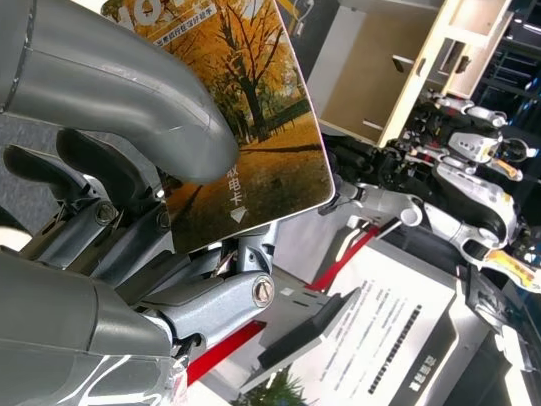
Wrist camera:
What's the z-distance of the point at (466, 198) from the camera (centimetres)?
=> 197.3 centimetres
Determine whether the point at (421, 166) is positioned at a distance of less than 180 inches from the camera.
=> yes
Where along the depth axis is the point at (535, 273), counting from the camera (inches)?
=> 77.2 inches
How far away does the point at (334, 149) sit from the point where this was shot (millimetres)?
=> 2222 millimetres
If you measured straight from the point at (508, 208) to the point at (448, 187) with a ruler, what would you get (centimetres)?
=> 25.3 centimetres
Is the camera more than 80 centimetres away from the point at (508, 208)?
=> yes
